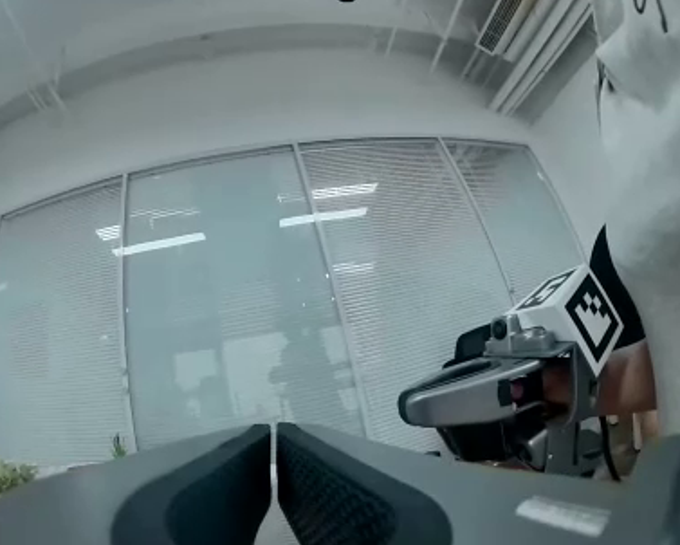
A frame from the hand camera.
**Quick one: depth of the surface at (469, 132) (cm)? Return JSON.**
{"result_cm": 217.2}

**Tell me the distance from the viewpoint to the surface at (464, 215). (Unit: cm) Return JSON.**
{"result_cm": 182.6}

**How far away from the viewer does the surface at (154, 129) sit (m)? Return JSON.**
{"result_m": 1.511}

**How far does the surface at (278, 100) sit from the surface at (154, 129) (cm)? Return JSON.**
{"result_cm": 92.7}

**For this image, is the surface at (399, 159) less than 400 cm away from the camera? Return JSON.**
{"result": true}

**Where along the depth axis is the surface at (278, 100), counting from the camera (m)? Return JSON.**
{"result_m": 1.815}

